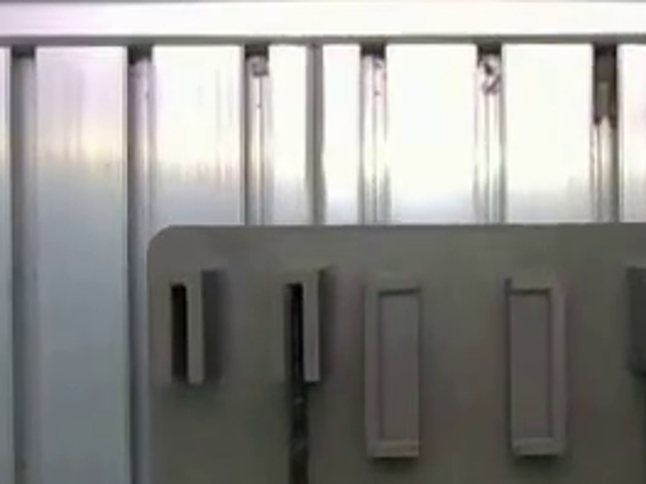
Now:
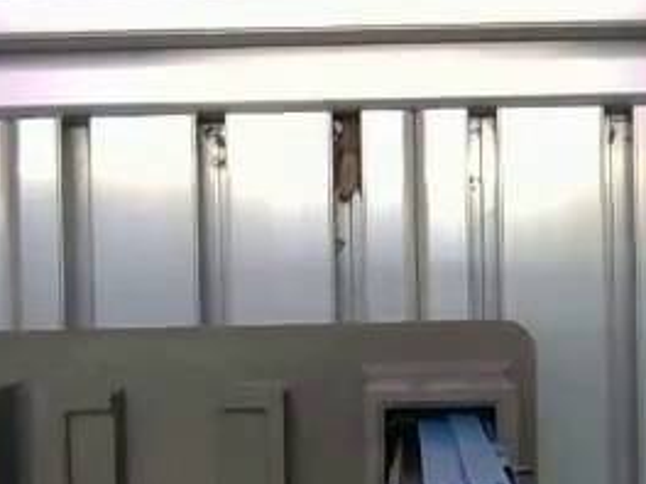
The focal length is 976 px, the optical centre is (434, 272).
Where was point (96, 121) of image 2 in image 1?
[391, 48]
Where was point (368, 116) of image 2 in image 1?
[624, 49]
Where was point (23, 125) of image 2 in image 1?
[326, 51]
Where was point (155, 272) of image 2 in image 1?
[440, 179]
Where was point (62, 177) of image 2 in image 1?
[360, 96]
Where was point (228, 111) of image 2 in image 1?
[506, 42]
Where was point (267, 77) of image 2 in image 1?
[539, 13]
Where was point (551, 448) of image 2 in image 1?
out of view
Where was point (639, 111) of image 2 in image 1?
out of view
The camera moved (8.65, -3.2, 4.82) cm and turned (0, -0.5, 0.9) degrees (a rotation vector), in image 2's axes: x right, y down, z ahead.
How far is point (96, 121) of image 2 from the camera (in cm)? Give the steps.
In image 1: (391, 48)
Lens distortion: small
With the camera's turn undone = (391, 48) rotated by (0, 0.5, -0.9) degrees = (396, 49)
Shift in x = 396 - 96 = 300 px
Pixels from centre = 396 - 434 = -38 px
Depth = (focal length * move right - pixels from centre * move ahead) / shift = (976 * 8.65 - (-38) * 4.82) / 300 = (8442.4 - (-183.16)) / 300 = 8625.56 / 300 = 28.8 cm
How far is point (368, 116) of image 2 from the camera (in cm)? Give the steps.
In image 1: (624, 49)
Lens distortion: small
With the camera's turn undone = (624, 49) rotated by (0, 0.5, -0.9) degrees = (629, 46)
Shift in x = 629 - 368 = 261 px
Pixels from centre = 629 - 434 = 195 px
Depth = (focal length * move right - pixels from centre * move ahead) / shift = (976 * 8.65 - 195 * 4.82) / 261 = (8442.4 - 939.9) / 261 = 7502.5 / 261 = 28.7 cm
